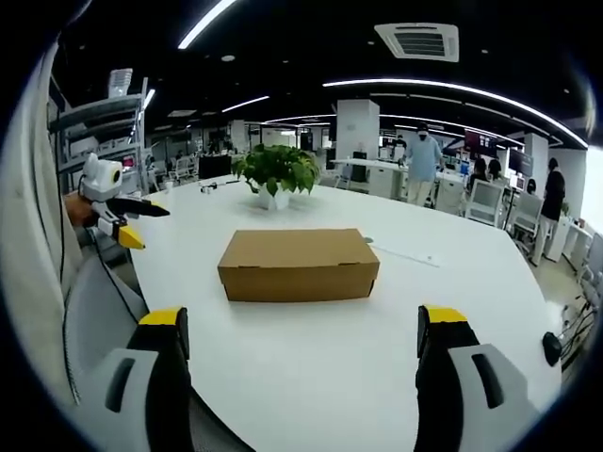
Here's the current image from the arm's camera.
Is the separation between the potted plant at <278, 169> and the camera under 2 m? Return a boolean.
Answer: True
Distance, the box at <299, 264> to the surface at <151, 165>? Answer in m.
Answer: 6.57 m
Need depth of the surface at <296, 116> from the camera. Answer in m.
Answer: 5.63 m
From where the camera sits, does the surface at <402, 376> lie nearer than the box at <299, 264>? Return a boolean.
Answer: True
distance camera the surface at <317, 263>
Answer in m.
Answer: 0.34 m
